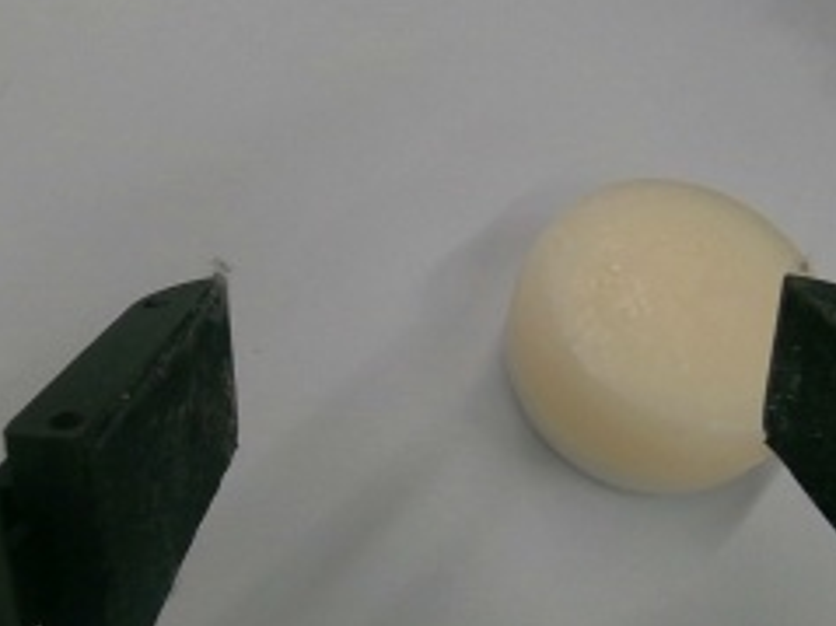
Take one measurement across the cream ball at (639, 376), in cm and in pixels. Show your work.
Real span ≈ 6.7 cm
Edges: (616, 487), (680, 183)
Span in pixels = √((680 - 616)² + (487 - 183)²) = 311 px
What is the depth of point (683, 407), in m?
0.142
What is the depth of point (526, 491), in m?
0.163
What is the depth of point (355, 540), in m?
0.155
